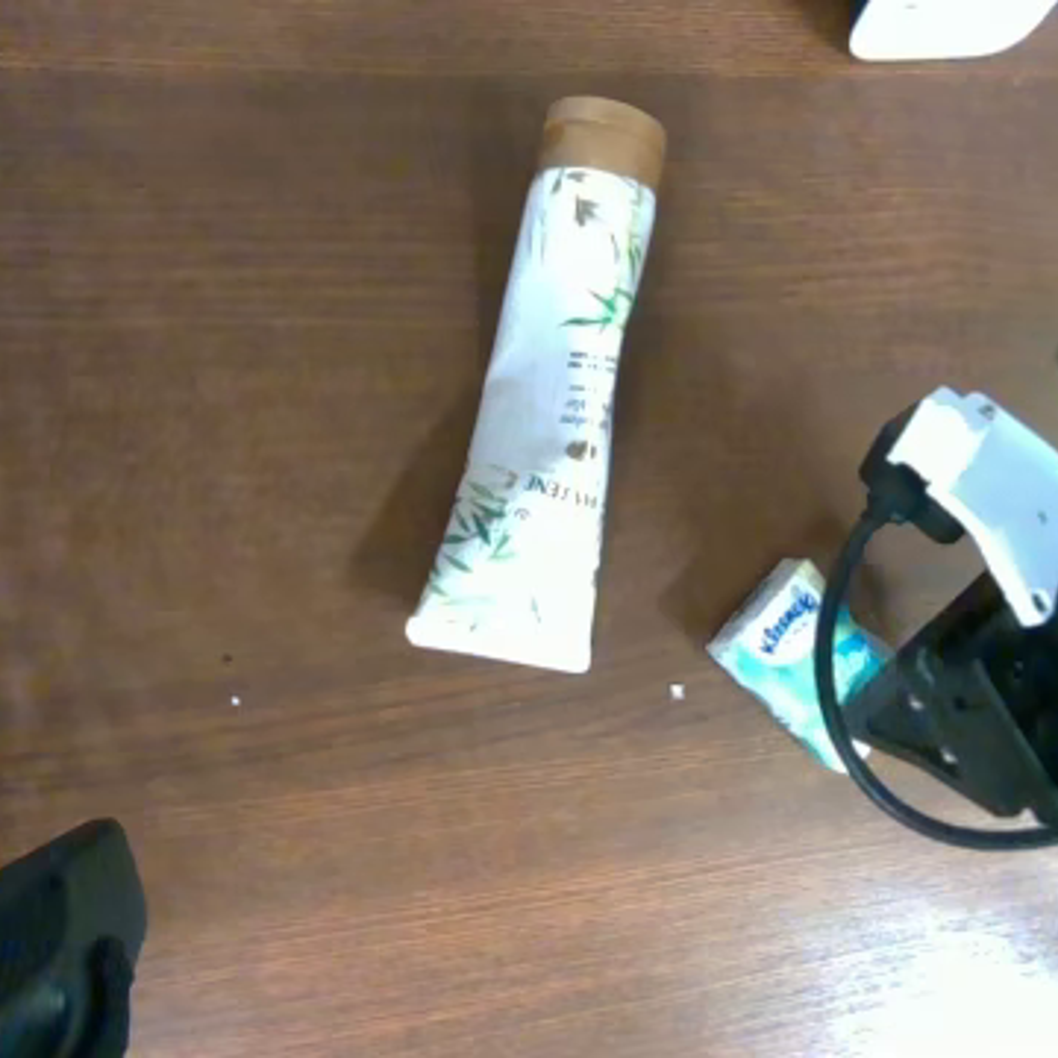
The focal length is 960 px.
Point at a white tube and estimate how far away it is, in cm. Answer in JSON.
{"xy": [506, 606], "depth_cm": 35.4}
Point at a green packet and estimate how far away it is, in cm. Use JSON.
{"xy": [762, 648], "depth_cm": 37.3}
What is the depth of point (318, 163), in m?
0.375
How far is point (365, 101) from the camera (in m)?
0.380
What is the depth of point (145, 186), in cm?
36.1
